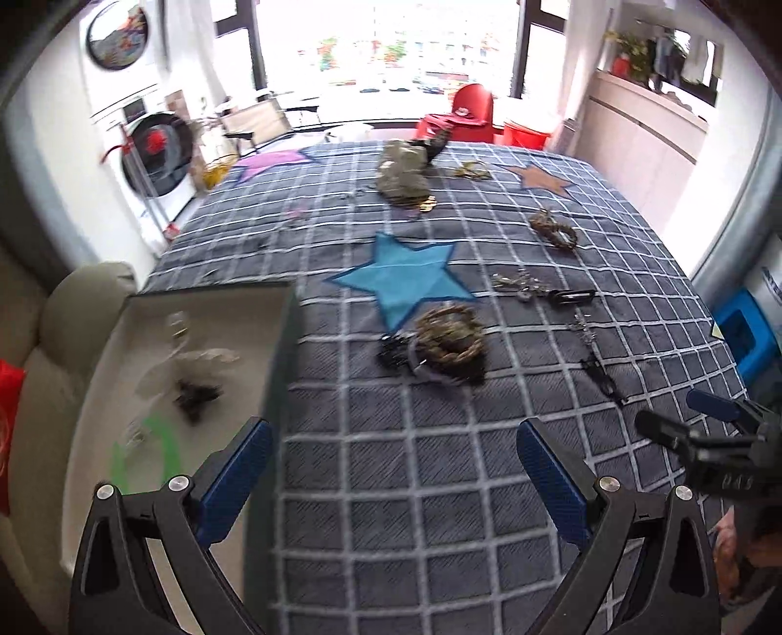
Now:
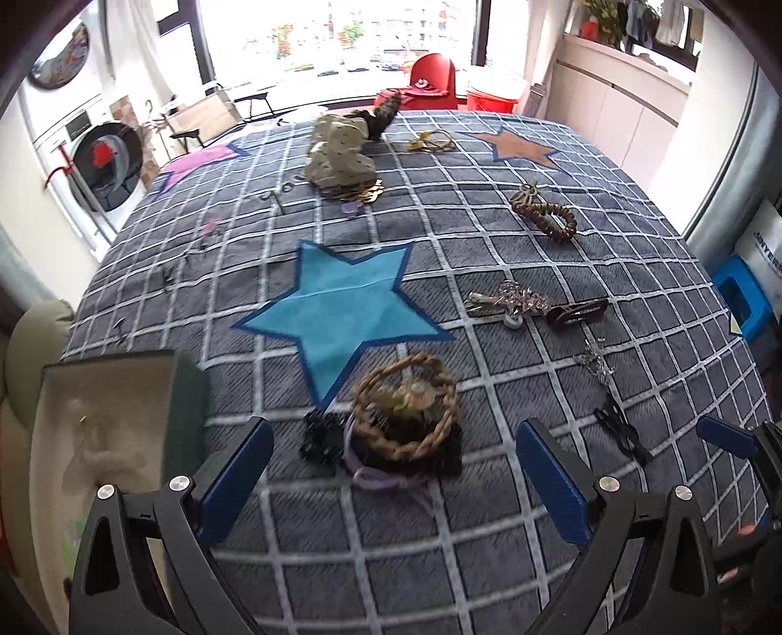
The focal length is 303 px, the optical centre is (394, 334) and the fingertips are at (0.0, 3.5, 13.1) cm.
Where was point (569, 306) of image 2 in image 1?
[564, 291]
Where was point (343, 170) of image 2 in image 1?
[407, 186]
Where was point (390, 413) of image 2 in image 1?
[440, 335]
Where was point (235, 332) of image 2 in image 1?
[326, 284]
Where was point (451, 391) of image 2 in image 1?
[480, 330]
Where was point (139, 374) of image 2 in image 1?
[244, 303]
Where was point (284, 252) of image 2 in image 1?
[363, 237]
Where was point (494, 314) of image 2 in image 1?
[511, 291]
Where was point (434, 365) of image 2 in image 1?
[469, 314]
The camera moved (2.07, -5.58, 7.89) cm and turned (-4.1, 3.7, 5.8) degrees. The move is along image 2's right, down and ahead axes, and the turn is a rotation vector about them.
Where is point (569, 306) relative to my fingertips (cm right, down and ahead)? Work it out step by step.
Same point in image 1: (564, 291)
Lens distortion: too large to triangulate
Estimated depth ≈ 17.9 cm
Right of the camera ≈ 11.8 cm
Down from the camera ≈ -1.9 cm
Offset = (right, down, depth) - fingertips = (11.8, -1.9, 17.9) - (0.0, 3.5, 13.1) = (11.8, -5.4, 4.8) cm
Between the fingers? no
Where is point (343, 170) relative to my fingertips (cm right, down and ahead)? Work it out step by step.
Same point in image 1: (407, 186)
Lens distortion: too large to triangulate
Estimated depth ≈ 24.9 cm
Right of the camera ≈ -4.7 cm
Down from the camera ≈ -15.3 cm
Offset = (right, down, depth) - fingertips = (-4.7, -15.3, 24.9) - (0.0, 3.5, 13.1) = (-4.7, -18.8, 11.8) cm
Between the fingers? no
